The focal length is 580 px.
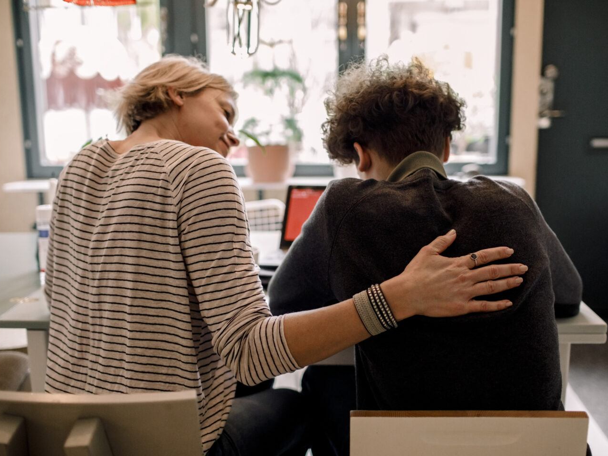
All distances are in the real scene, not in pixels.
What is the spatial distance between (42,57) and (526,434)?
12.3ft

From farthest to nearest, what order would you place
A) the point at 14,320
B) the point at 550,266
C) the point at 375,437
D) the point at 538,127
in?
the point at 538,127, the point at 14,320, the point at 550,266, the point at 375,437

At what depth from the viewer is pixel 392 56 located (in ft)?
11.6

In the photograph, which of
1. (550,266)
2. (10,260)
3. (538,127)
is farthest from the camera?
(538,127)

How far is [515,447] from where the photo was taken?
0.79 m

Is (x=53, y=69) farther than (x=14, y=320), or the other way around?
(x=53, y=69)

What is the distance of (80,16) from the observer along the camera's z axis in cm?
362

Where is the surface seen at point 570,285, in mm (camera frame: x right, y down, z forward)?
(546, 117, 1192)

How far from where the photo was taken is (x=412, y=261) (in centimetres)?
87

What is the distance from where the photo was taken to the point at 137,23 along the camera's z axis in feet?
11.7

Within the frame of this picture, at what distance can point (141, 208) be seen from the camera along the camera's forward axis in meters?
0.94

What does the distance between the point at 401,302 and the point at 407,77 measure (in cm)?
49

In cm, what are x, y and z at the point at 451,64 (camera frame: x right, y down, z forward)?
(88, -98, 349)

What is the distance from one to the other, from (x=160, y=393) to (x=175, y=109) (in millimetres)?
740

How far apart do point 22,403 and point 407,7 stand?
3.33 meters

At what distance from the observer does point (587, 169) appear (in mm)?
3443

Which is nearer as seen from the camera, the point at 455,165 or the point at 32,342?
the point at 32,342

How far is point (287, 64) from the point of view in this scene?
3553 mm

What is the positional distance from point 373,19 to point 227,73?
948mm

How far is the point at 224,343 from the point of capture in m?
0.88

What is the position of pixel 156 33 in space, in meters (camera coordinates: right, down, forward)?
(-0.90, -1.19, 3.57)

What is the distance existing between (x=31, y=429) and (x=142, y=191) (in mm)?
399
